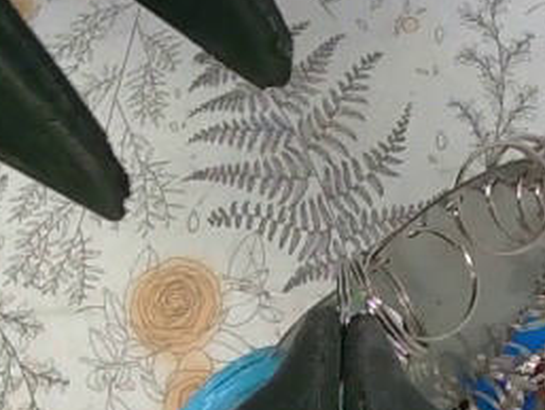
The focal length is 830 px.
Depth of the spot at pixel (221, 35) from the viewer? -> 153mm
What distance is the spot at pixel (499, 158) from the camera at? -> 332mm
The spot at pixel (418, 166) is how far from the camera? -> 340mm
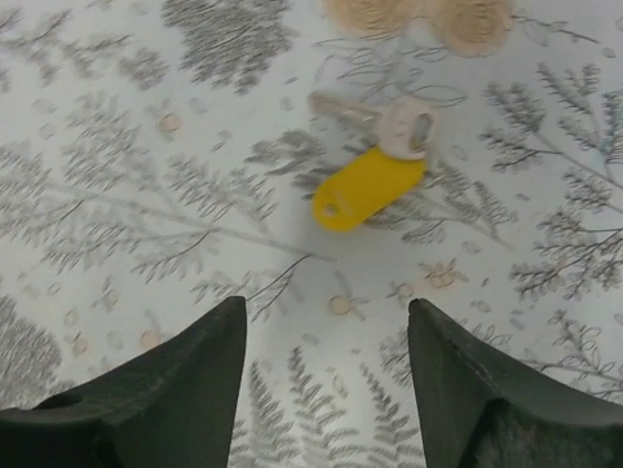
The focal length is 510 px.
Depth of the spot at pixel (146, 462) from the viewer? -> 72mm
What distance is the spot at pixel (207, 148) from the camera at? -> 218mm
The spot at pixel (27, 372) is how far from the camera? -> 241mm
